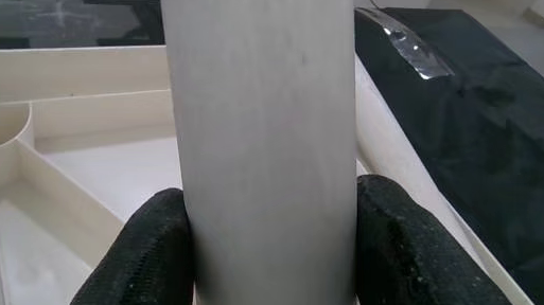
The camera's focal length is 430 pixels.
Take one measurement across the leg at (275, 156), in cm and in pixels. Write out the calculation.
True span ≈ 3.4 cm
Edges: (180, 161), (356, 153)
Span in pixels = √((356 − 180)² + (161 − 153)²) = 176 px
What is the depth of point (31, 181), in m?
0.234
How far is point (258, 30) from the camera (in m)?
0.071
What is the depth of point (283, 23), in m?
0.071
